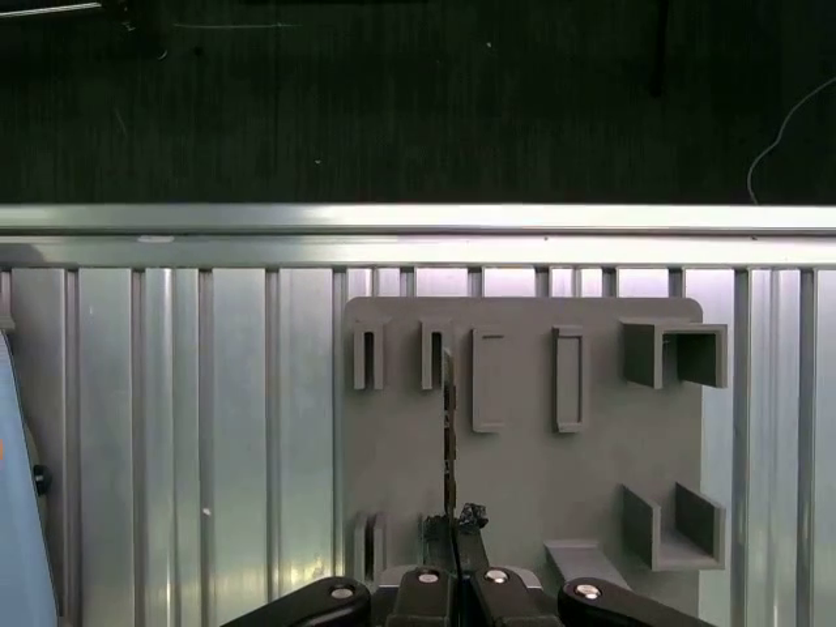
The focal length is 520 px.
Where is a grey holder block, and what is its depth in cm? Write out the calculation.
Pixel: (686, 541)
Edge pixels: (623, 529), (724, 525)
Span in the image = √((724 - 623)² + (529 - 525)²) = 101 px
Physical span ≈ 5.0 cm
Distance from the camera = focal length · physical span / span in the image = 520 · 5.0 / 101 = 25.7 cm
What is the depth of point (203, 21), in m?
1.079
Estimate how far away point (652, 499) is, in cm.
29.7
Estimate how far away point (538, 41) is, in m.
1.097
